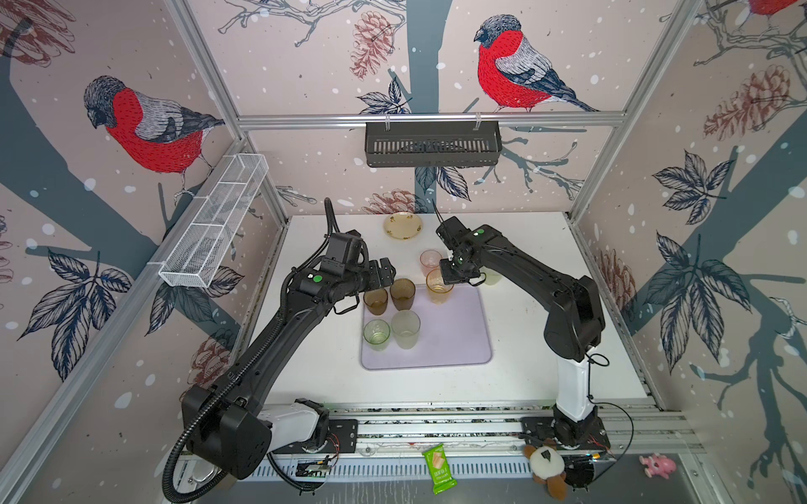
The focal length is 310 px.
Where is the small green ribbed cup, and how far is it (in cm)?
(376, 332), 90.5 cm
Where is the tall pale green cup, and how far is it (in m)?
(406, 329), 0.907 m
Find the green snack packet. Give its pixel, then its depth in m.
(436, 460), 0.700 m
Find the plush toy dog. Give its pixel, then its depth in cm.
(547, 462), 68.1 cm
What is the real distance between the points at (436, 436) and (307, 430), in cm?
32.0
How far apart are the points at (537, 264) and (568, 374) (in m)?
0.220
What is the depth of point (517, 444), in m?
0.735
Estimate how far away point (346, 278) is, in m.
0.610
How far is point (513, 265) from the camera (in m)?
0.586
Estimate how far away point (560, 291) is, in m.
0.520
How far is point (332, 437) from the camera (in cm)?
73.6
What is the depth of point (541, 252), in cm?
112.0
